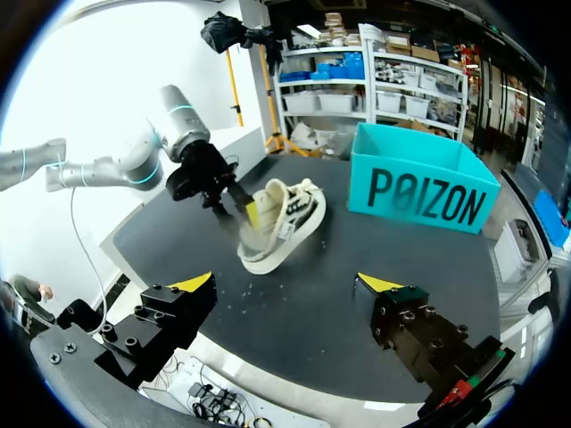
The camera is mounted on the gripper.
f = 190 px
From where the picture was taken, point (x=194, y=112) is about 0.305 m away.
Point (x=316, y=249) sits 0.381 m from the camera.
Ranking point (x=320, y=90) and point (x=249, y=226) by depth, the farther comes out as point (x=320, y=90).
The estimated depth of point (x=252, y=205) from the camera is 0.304 m.
